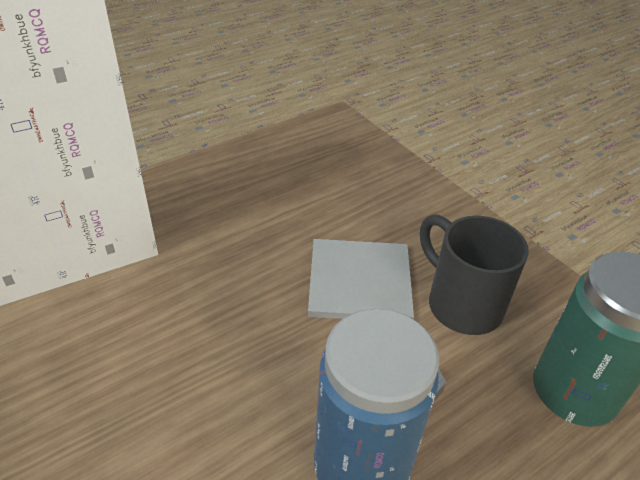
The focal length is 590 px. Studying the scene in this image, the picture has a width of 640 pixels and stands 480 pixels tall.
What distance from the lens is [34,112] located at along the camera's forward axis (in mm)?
432

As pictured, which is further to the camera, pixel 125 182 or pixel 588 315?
pixel 125 182

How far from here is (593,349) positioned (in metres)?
0.401

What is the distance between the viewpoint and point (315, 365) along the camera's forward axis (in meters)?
0.491

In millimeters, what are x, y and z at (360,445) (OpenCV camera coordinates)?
(23, 119, 340)

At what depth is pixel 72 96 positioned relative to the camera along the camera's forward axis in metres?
0.438

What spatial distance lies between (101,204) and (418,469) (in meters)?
0.336

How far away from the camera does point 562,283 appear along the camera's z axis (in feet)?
1.869

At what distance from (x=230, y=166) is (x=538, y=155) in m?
1.359

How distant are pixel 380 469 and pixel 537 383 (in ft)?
0.586

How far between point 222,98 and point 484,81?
0.937 metres

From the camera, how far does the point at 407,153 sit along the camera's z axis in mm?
720

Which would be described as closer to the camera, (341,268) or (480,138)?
(341,268)

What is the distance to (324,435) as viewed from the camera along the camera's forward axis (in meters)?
0.364

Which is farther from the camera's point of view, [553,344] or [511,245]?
[511,245]

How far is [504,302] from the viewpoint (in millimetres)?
499

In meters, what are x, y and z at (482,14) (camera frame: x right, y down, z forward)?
(0.708, -0.982, 2.568)
